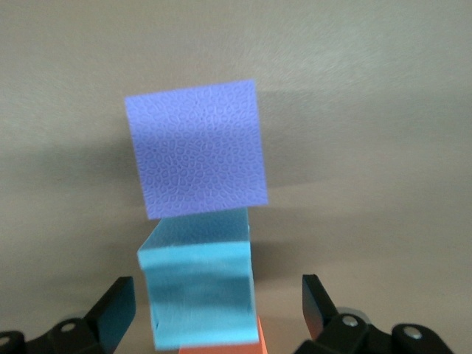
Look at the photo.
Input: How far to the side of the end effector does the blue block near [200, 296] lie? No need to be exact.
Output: 6 mm to the left
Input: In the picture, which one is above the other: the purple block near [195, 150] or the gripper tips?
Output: the purple block near [195, 150]
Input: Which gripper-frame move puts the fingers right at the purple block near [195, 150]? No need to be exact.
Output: 9 mm to the left, then 76 mm up, then 23 mm back
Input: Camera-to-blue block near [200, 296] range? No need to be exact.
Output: 125 mm
